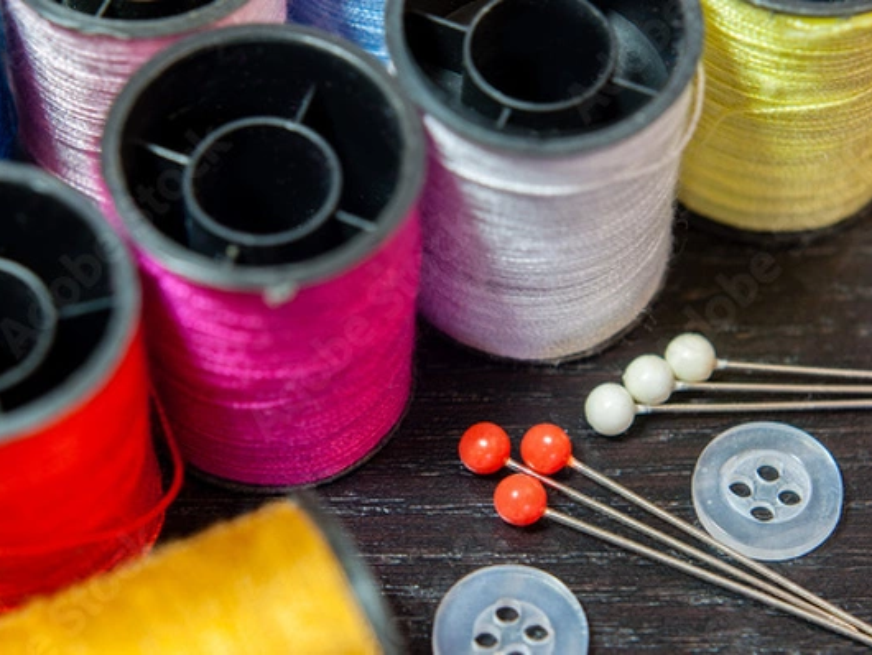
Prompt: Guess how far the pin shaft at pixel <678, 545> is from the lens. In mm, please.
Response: ~171 millimetres

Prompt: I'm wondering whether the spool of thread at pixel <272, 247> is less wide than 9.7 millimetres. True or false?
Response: false

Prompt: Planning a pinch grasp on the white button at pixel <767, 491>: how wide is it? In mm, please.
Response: ~12 millimetres

